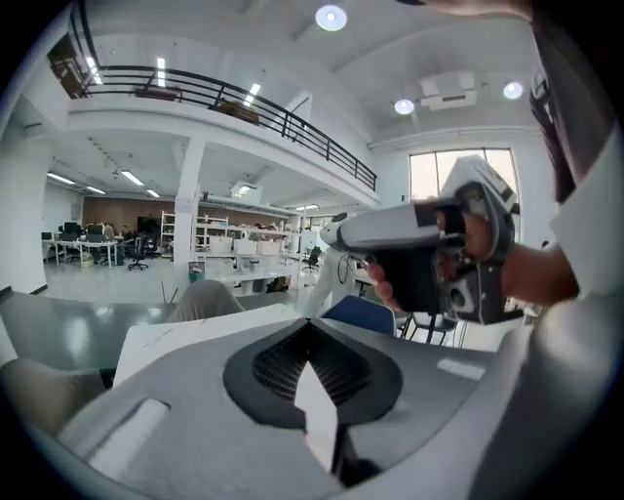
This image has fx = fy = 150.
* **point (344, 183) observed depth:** 353 cm.
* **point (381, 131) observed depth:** 442 cm.
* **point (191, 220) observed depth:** 162 cm.
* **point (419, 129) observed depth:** 333 cm.
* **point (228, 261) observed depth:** 243 cm.
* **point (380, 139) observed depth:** 449 cm.
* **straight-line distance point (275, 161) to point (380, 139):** 472 cm.
